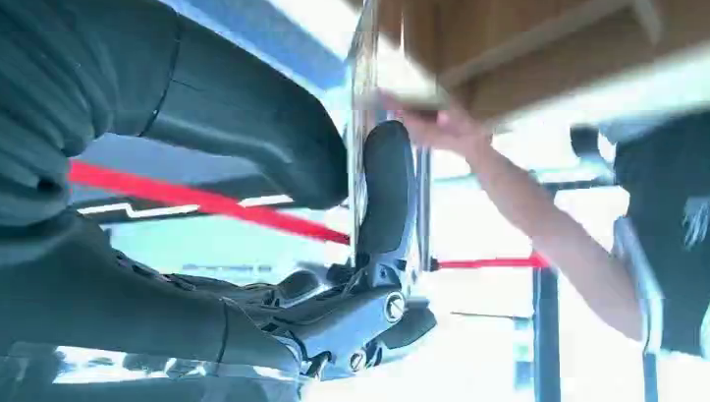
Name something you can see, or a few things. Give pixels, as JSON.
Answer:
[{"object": "thin clear card", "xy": [363, 116]}]

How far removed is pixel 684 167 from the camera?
70.9cm

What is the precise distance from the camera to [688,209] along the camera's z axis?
688 millimetres

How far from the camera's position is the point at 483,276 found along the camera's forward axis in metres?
3.740

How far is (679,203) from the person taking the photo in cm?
70.3

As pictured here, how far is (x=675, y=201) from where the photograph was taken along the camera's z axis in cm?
70.8

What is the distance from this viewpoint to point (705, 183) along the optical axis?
68.0cm

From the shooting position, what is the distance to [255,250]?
387.0cm

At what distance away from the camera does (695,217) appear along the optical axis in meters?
0.677
